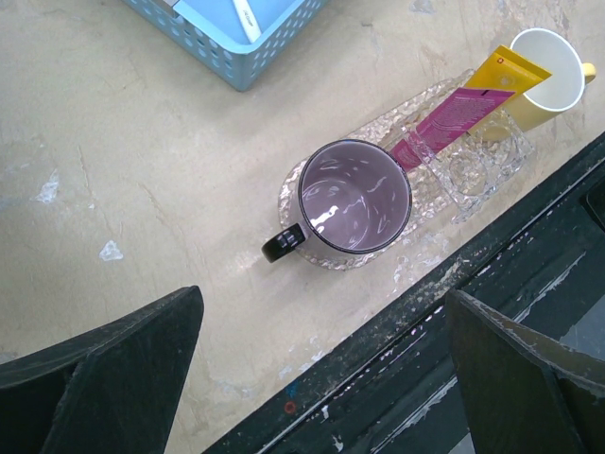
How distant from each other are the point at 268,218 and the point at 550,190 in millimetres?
328

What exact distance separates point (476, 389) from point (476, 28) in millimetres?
485

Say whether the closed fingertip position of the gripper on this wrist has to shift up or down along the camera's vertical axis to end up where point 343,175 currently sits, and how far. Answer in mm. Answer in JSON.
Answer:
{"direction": "up", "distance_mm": 71}

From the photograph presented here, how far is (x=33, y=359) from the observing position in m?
0.089

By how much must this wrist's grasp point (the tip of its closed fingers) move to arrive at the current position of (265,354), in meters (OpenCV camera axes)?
(-0.040, 0.086, 0.214)

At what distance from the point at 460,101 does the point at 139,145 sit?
27.3cm

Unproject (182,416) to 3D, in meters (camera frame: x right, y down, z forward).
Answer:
(-0.097, 0.155, 0.342)

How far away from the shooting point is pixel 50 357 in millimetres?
89

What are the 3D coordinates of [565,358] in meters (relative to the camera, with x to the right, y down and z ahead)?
(0.054, 0.027, 0.077)

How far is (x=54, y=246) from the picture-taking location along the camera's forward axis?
0.349 metres

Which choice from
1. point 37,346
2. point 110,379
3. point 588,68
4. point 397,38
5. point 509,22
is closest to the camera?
point 110,379

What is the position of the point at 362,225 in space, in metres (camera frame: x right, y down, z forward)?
(0.058, -0.001, 0.384)

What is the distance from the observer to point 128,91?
0.381 metres

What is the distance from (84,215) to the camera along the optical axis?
0.357 metres

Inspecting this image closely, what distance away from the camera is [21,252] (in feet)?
1.130

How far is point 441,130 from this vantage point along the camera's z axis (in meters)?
0.310

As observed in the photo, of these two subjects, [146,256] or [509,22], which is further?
[509,22]

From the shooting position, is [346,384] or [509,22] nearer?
[346,384]

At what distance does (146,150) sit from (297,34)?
0.598 feet

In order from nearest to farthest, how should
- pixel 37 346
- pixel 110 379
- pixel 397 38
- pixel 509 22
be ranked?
1. pixel 110 379
2. pixel 37 346
3. pixel 397 38
4. pixel 509 22

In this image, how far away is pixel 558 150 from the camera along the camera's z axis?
460 millimetres

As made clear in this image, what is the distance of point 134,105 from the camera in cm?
38.0

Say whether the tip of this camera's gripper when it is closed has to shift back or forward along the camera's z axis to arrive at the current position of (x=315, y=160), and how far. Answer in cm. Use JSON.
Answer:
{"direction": "forward", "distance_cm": 16.2}

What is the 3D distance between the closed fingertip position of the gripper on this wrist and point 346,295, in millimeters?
242

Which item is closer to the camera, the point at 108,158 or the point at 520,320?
the point at 108,158

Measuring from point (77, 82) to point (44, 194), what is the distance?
0.102 meters

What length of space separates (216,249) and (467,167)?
22.9 centimetres
